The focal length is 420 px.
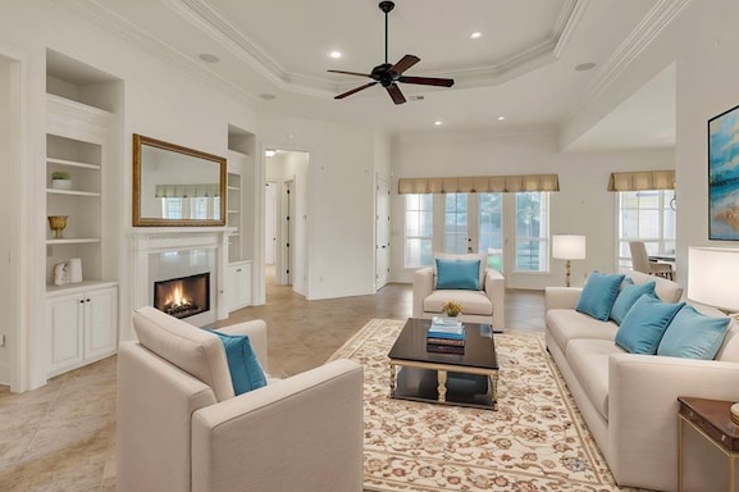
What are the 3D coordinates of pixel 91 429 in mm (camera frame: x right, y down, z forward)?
(-1716, 1133, 2510)

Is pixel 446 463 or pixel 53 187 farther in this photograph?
pixel 53 187

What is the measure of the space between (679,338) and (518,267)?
6162 millimetres

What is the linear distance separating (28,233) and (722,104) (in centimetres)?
489

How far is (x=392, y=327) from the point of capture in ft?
16.6

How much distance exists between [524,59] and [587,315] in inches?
116

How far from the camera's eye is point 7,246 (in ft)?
9.99

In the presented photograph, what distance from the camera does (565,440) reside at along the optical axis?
247 cm

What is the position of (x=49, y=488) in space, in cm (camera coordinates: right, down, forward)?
(-154, 117, 195)

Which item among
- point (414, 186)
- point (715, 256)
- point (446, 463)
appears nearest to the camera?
point (715, 256)

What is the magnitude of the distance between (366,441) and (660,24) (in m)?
3.97

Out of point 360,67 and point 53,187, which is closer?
point 53,187

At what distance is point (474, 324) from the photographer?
3810 millimetres

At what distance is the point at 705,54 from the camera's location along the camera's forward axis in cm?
289

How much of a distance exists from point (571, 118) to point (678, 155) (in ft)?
13.0

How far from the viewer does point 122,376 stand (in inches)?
69.6

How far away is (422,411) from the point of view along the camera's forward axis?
279 cm

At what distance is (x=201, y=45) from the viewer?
4.09 metres

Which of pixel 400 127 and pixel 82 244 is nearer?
pixel 82 244

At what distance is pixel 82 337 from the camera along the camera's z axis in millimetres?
3532

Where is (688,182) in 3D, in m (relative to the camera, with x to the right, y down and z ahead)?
(2.35, -0.47, 3.15)

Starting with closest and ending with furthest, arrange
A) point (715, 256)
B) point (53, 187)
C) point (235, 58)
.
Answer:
point (715, 256)
point (53, 187)
point (235, 58)

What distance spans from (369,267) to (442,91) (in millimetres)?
3242
